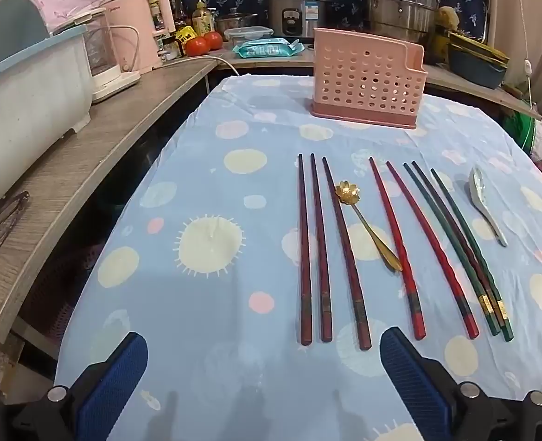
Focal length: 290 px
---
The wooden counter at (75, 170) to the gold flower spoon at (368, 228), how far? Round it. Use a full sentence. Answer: Going straight from the wooden counter at (75, 170) to the gold flower spoon at (368, 228) covers 34 centimeters.
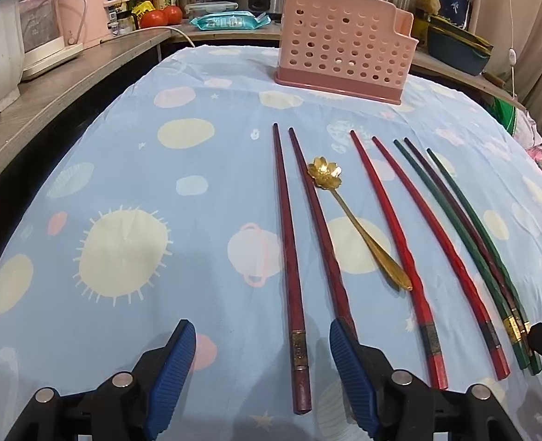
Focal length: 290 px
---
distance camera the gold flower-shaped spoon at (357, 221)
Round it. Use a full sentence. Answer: In camera coordinates, the gold flower-shaped spoon at (357, 221) has a depth of 19 centimeters.
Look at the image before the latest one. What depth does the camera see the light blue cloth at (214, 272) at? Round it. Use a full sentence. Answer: The light blue cloth at (214, 272) has a depth from the camera of 23 centimeters.
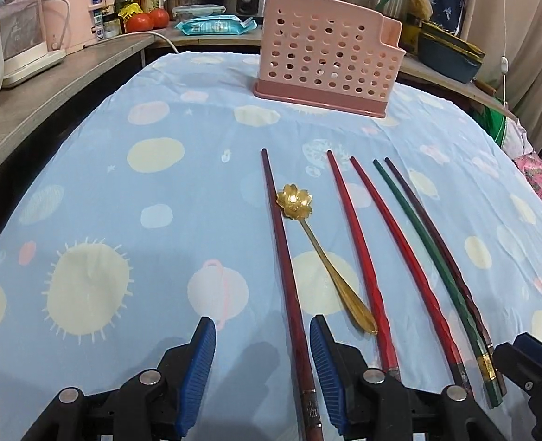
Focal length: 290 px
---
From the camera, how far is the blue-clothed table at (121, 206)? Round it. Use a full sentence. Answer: The camera sees the blue-clothed table at (121, 206) at a depth of 19 centimeters.
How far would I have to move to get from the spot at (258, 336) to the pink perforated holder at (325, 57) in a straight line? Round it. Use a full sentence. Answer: The 3D distance between the spot at (258, 336) and the pink perforated holder at (325, 57) comes to 31 centimeters.
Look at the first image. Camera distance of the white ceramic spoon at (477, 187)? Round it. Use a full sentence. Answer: The white ceramic spoon at (477, 187) sits 29 centimeters from the camera.
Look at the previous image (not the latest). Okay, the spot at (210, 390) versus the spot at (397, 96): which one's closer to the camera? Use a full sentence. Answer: Comparing how far the spot at (210, 390) and the spot at (397, 96) are from the camera, the nearer is the spot at (210, 390).
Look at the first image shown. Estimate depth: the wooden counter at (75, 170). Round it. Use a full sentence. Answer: The picture puts the wooden counter at (75, 170) at a depth of 29 centimeters.
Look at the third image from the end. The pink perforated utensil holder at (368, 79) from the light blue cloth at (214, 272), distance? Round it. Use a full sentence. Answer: The distance separating the pink perforated utensil holder at (368, 79) and the light blue cloth at (214, 272) is roughly 36 centimeters.
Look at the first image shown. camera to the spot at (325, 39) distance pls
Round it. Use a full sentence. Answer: The distance from the camera to the spot at (325, 39) is 35 centimeters.
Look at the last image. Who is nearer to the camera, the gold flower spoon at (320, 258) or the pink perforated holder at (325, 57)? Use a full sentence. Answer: Looking at the gold flower spoon at (320, 258) and the pink perforated holder at (325, 57), the camera sits closer to the gold flower spoon.
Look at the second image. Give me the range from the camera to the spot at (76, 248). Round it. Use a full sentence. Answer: The spot at (76, 248) is at a depth of 15 centimeters.
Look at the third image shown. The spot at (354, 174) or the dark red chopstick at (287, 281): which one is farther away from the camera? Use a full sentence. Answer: Between the spot at (354, 174) and the dark red chopstick at (287, 281), the object deeper in the scene is the spot at (354, 174).
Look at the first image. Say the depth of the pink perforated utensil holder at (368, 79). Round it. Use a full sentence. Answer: The distance between the lens and the pink perforated utensil holder at (368, 79) is 38 centimeters.
